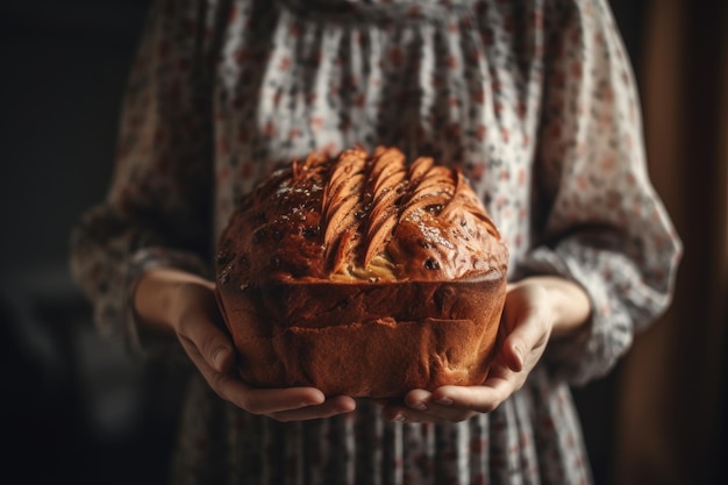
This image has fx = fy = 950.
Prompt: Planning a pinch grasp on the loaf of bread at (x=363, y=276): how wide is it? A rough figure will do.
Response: 0.20 m

